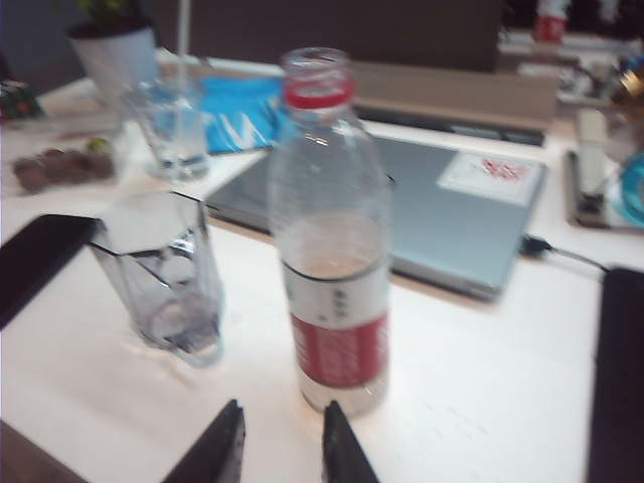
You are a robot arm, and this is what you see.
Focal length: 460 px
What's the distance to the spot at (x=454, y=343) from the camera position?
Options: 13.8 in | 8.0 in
13.8 in
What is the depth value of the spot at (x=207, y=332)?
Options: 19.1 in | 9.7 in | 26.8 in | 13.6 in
13.6 in
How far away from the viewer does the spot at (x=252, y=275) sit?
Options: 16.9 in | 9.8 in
16.9 in
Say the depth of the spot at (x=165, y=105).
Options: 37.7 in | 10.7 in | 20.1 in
20.1 in
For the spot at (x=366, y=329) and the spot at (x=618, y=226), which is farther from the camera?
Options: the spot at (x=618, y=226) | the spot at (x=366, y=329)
the spot at (x=618, y=226)
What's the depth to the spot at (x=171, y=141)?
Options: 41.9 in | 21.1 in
21.1 in
